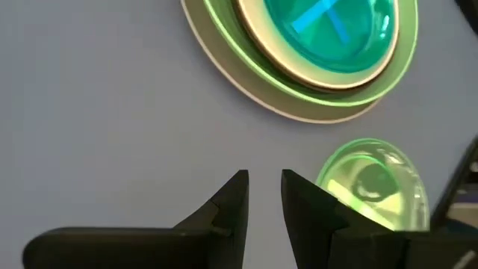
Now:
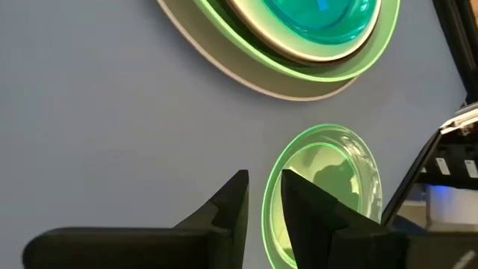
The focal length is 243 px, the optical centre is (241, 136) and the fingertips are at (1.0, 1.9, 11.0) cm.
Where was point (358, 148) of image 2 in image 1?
[395, 157]
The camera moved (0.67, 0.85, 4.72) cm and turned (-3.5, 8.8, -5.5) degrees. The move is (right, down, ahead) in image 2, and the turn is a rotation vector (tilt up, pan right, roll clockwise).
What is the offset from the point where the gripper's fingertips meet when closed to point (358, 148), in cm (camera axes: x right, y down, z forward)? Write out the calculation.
Same point in image 1: (395, 157)
Lens distortion: small, but the parallax is too slight for a reliable depth
Estimated depth ~ 25.3 cm
Right of the camera = (x - centre x) * depth / focal length = (358 - 241) * 25.3 / 243 = 12.2 cm
Down from the camera = (y - centre y) * depth / focal length = (148 - 136) * 25.3 / 243 = 1.2 cm
Offset = (right, down, depth) - fingertips = (12.2, 1.2, 25.3) - (1.0, 1.9, 11.0) = (11.2, -0.7, 14.3) cm
Between the fingers? no
